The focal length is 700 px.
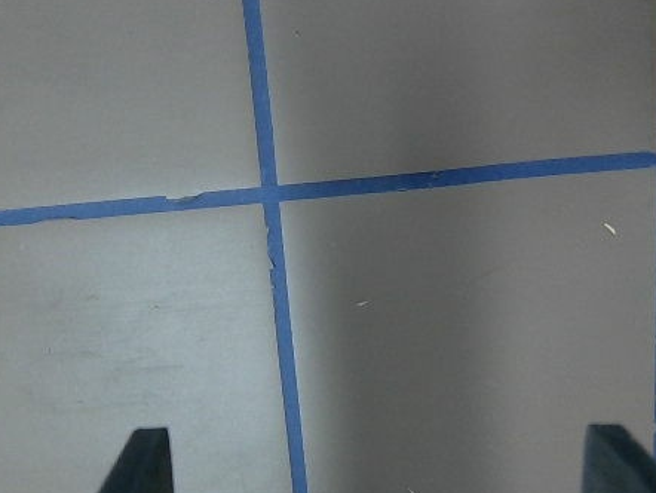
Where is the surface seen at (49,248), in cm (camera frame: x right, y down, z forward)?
(-17.2, 0.1, 43.0)

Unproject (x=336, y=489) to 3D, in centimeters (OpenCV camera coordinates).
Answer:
(0.5, 16.2, 45.6)

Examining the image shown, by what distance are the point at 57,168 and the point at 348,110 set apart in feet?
0.587

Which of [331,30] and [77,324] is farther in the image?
[77,324]

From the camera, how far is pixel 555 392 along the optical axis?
0.445m

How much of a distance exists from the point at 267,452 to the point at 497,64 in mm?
282

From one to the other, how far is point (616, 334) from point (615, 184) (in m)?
0.095

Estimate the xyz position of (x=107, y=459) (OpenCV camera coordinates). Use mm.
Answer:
(-146, 141, 453)

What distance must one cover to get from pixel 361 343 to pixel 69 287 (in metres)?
0.187

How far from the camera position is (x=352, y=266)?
43.1 cm

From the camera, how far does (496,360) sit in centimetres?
44.1

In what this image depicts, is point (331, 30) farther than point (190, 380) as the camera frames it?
No

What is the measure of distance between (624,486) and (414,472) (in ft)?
1.145

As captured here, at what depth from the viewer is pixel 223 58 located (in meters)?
0.411

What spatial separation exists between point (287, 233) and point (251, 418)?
123mm

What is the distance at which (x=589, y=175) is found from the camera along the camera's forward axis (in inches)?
16.63

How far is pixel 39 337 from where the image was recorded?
43.9cm

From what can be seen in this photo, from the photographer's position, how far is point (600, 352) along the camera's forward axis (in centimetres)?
44.1

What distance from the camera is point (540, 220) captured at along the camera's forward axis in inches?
16.80

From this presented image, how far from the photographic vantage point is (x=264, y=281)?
1.421 ft
